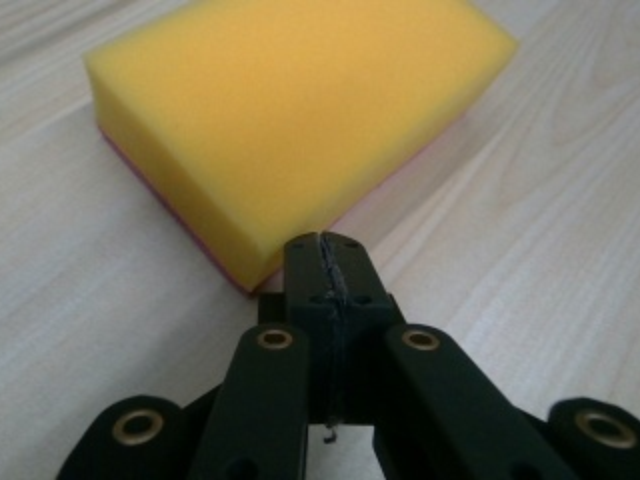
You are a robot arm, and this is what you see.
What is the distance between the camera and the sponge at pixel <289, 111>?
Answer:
9.4cm
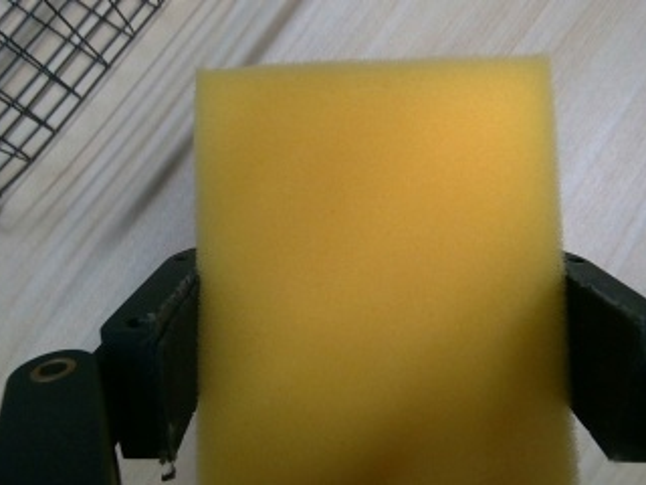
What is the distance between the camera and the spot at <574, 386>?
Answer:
8.2cm
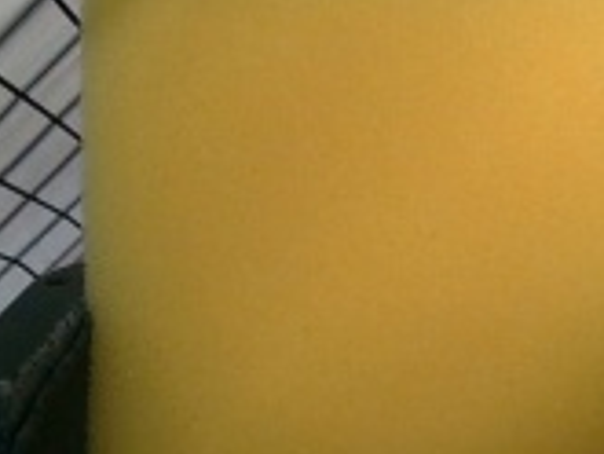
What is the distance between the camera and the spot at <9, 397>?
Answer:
6.8cm
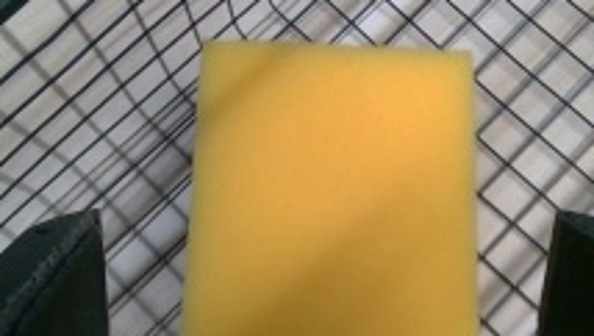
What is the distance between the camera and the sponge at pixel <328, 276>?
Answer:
13.7cm
